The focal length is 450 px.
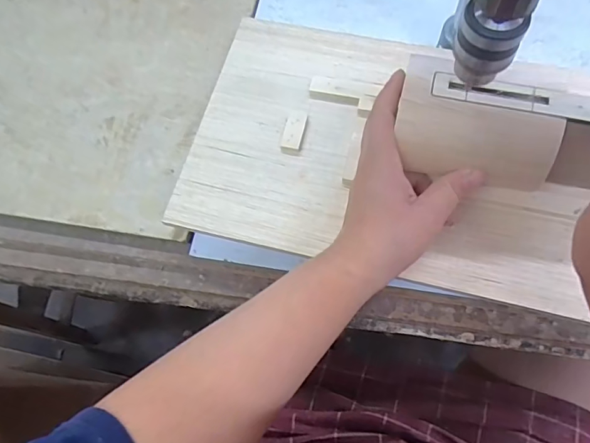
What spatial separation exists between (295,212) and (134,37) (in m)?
0.261

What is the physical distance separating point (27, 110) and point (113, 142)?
0.096 meters

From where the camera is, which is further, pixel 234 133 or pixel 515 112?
pixel 234 133

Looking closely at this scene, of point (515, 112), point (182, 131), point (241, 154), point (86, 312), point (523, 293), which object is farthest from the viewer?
point (86, 312)

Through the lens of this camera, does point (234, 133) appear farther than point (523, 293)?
Yes

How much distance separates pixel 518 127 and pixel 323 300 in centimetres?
16.1

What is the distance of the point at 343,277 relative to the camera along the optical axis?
271mm

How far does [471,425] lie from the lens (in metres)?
0.401

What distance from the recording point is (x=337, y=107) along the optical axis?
0.382m

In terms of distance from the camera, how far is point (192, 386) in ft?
0.798

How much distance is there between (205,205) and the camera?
14.27 inches

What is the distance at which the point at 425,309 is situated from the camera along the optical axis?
0.365m

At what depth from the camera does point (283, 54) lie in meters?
0.404

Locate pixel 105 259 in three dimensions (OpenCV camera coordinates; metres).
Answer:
(-0.165, 0.033, 0.400)

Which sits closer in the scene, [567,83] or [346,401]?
[567,83]

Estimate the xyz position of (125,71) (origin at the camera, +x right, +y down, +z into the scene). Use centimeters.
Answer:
(-16.3, -14.4, 44.3)

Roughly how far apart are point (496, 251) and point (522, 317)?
0.071m

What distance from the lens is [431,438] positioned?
14.97 inches

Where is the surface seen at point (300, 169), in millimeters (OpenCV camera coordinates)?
(4, -42, 363)

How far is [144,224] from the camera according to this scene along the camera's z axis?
15.30 inches

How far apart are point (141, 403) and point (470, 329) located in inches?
9.95

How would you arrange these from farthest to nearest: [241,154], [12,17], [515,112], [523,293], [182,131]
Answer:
1. [12,17]
2. [182,131]
3. [241,154]
4. [523,293]
5. [515,112]

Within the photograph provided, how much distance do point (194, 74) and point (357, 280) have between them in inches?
10.86
